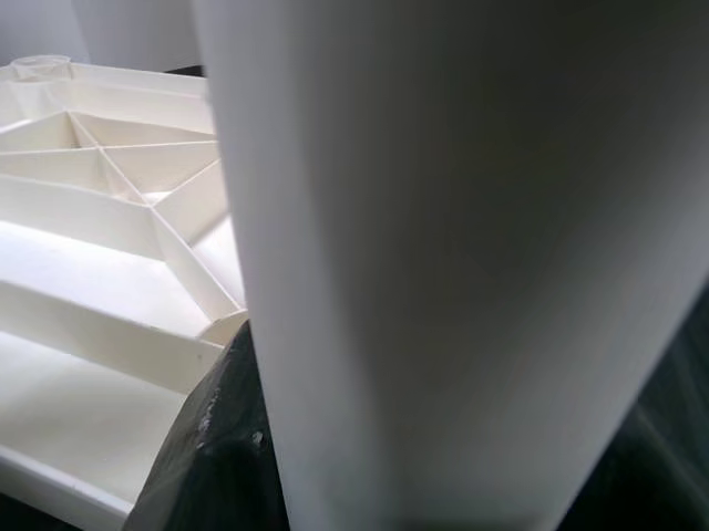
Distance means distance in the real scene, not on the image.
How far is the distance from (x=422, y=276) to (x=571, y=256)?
0.051 ft

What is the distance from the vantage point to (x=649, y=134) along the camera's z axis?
0.041 meters

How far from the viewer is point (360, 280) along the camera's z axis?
51mm

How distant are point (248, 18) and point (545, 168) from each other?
1.28 inches

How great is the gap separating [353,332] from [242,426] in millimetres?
20

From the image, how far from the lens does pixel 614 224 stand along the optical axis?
0.045 meters

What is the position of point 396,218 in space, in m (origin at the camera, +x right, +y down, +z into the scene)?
(0.004, -0.004, 0.046)

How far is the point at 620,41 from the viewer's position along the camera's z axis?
0.121 ft

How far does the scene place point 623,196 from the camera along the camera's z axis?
1.73 inches

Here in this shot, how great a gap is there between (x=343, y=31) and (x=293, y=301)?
3.1cm

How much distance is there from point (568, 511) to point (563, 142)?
5.1cm

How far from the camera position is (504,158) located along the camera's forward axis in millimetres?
42

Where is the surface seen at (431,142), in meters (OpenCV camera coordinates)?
(0.007, -0.011, 0.042)

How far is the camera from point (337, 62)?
0.042 m

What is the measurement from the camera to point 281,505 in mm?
61

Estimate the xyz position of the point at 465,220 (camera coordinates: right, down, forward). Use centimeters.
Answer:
(1.1, -0.4, 4.5)

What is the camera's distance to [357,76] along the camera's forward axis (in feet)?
0.138

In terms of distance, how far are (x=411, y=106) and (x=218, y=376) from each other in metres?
0.045
